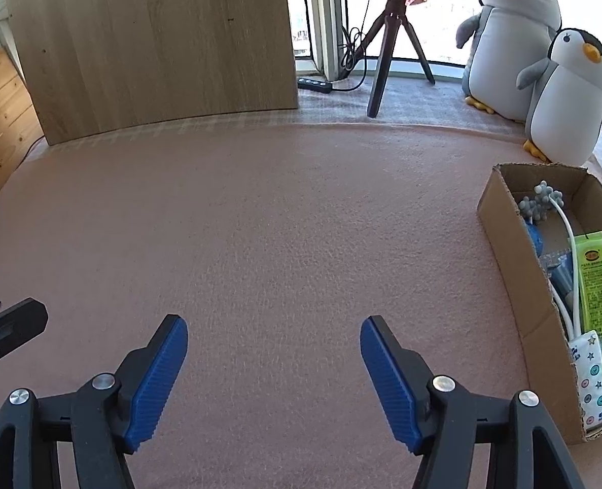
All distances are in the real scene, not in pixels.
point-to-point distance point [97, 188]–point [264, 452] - 40.6 centimetres
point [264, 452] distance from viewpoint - 18.9 centimetres
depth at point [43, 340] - 24.2 centimetres
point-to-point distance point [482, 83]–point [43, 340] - 70.8 centimetres
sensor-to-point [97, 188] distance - 38.2 centimetres
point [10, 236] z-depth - 34.3 centimetres
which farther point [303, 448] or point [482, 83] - point [482, 83]
